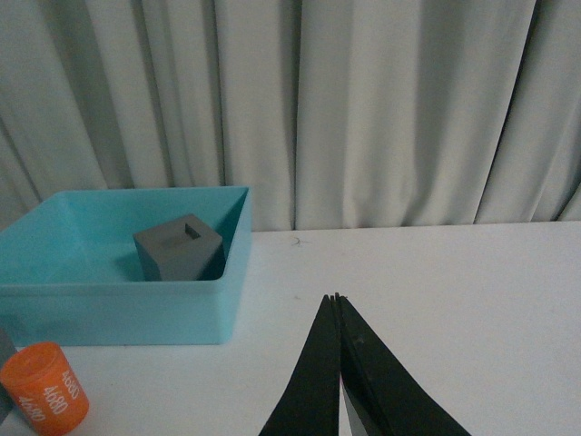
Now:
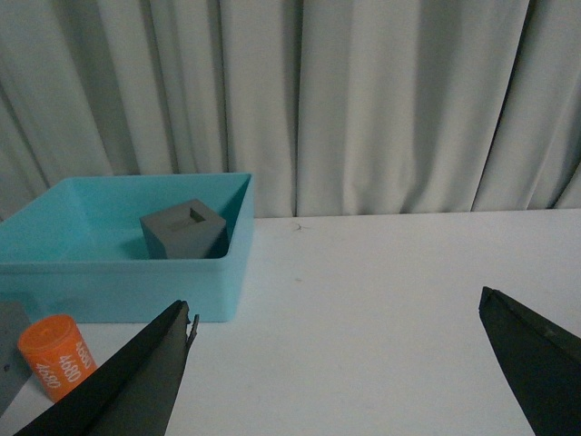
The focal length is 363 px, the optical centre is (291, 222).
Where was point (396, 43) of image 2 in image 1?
[396, 53]
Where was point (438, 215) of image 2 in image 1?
[441, 228]
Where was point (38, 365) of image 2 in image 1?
[21, 398]
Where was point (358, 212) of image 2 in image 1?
[358, 225]
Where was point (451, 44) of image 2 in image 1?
[453, 55]
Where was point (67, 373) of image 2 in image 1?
[53, 405]
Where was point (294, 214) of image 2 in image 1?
[293, 228]
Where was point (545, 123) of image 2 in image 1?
[549, 134]
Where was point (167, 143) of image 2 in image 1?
[162, 155]
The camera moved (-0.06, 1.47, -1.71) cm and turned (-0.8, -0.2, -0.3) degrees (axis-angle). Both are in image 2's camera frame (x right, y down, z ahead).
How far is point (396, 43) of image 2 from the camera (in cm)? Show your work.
Same point in image 1: (396, 53)
Lens distortion: small
With the camera's turn undone = (396, 53) rotated by (0.8, 0.2, 0.3) degrees = (399, 47)
Disparity in y = 47 - 43 = 4 px, too small to triangulate
Depth by eye: about 52.1 cm
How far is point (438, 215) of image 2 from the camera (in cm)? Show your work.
Same point in image 1: (441, 228)
Lens distortion: small
With the camera's turn undone = (441, 228) rotated by (0.8, 0.2, 0.3) degrees = (442, 224)
Disparity in y = 224 - 215 = 9 px, too small to triangulate
Depth by eye: about 66.4 cm
